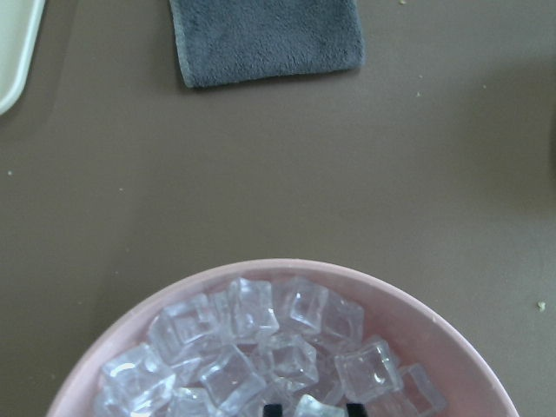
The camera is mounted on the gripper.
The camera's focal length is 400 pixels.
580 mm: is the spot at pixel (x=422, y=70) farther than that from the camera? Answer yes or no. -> No.
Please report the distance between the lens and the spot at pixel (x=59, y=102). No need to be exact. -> 275 mm.
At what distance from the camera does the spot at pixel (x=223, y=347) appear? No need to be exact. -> 191 mm.
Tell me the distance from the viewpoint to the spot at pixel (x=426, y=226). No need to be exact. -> 267 mm.
